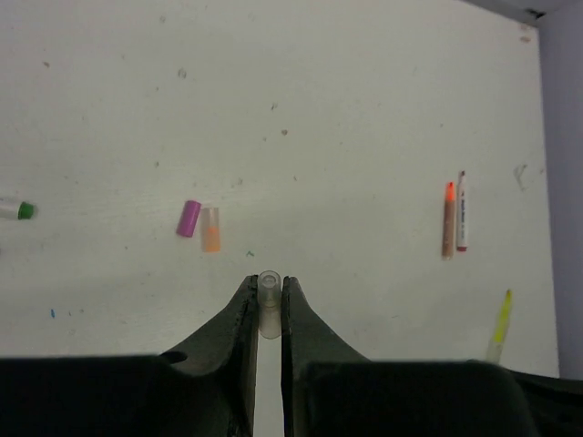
[request] please estimate depth for the surface at (163, 301)
Use cm. Return JSON.
[reply] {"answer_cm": 29.4}
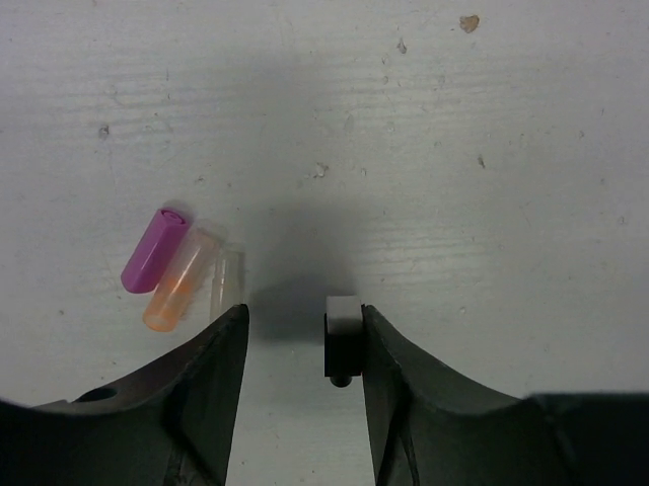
[request] please estimate depth for the surface at (164, 450)
Use cm. Return JSON.
[reply] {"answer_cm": 6.6}
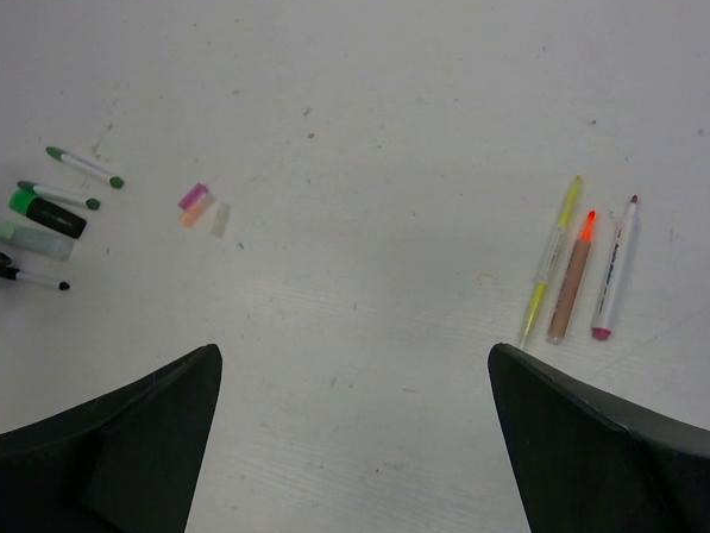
[request] please estimate depth for the surface at (448, 526)
Use cm. Return JSON.
[reply] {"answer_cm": 33.5}
